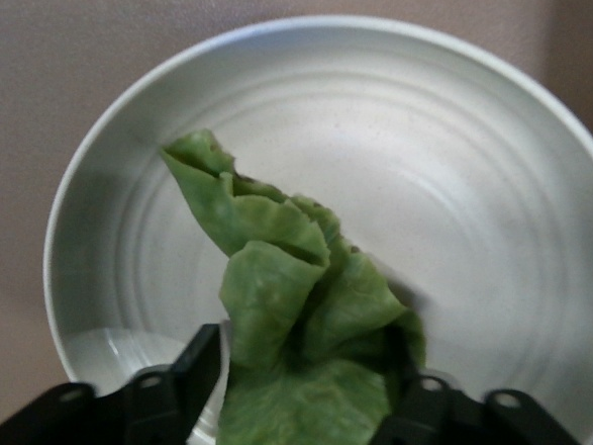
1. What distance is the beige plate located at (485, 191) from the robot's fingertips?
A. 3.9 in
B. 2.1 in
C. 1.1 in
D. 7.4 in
A
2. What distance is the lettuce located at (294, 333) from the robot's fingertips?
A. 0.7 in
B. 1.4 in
B
